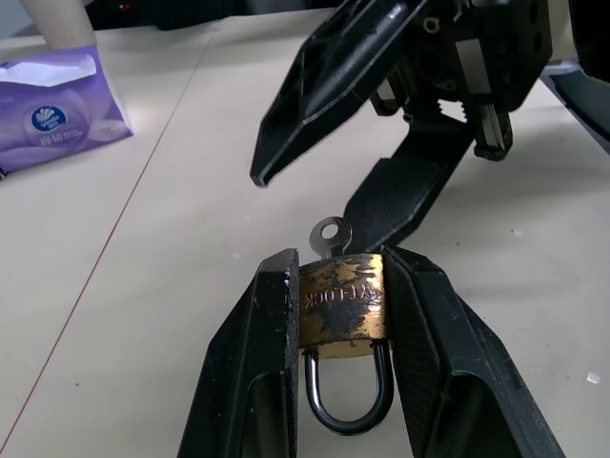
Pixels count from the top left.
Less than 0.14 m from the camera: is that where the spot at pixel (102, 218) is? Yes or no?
No.

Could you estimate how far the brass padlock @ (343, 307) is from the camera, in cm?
It's about 8.8 cm away.

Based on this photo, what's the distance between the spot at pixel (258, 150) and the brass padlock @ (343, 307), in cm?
It's about 4.4 cm.

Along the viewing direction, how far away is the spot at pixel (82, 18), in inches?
It's 22.5 in away.

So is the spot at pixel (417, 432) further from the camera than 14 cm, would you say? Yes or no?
No.

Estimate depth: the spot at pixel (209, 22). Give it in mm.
Roughly 639 mm from the viewpoint.

